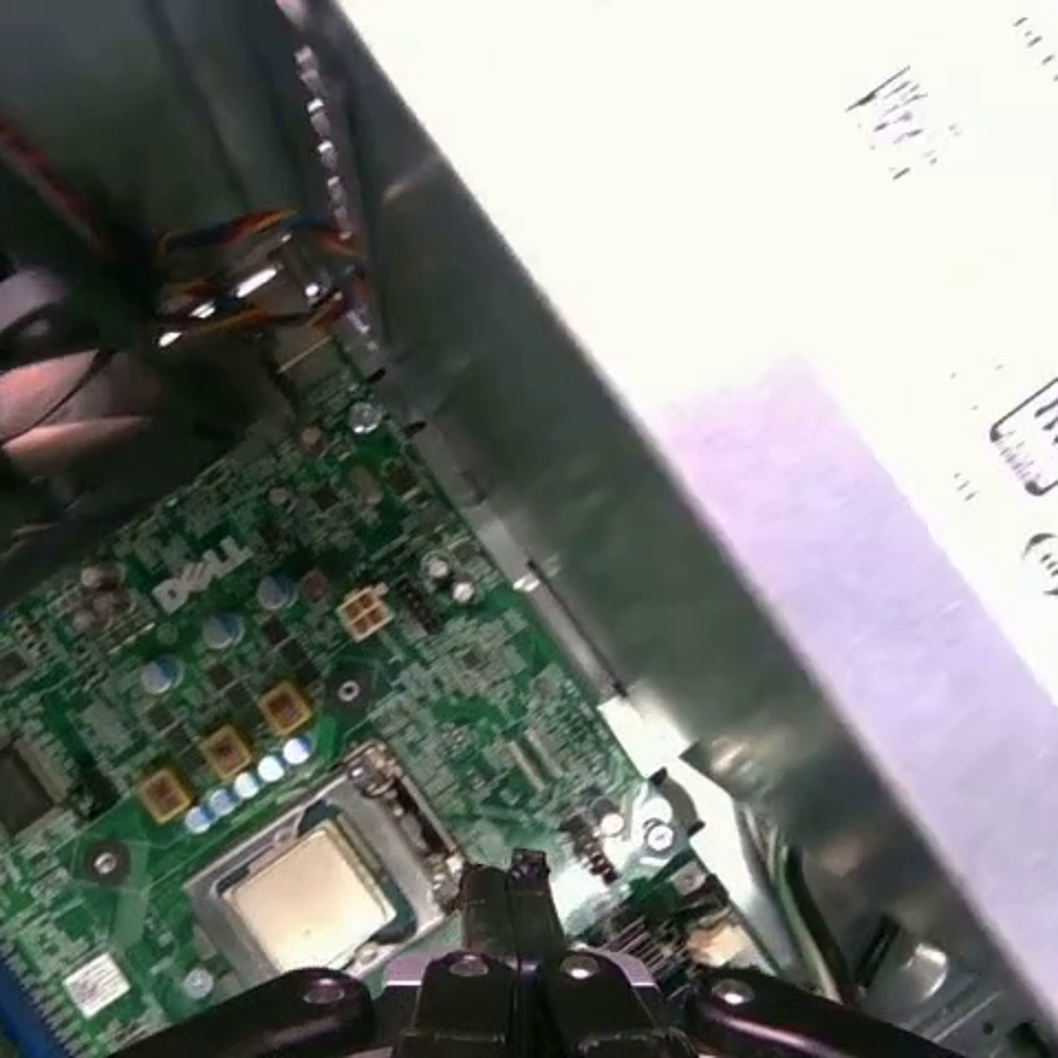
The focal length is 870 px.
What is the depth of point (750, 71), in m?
0.090
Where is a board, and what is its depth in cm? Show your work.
Position in the image: (322, 545)
Edge pixels: (5, 956), (522, 596)
Apparent span = √((522 − 5)² + (956 − 596)²) = 630 px
True span ≈ 16.1 cm
Distance = focal length × true span / apparent span = 870 × 16.1 / 630 = 22.2 cm
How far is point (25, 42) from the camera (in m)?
0.102
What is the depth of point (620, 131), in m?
0.089
